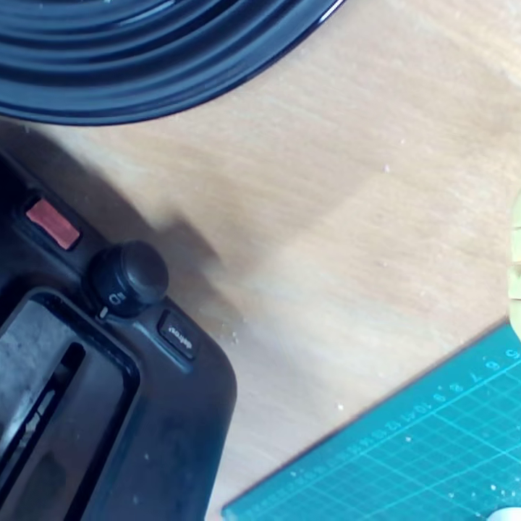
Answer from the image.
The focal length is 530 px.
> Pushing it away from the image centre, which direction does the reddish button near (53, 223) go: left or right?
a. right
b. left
b
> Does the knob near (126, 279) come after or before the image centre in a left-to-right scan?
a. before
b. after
a
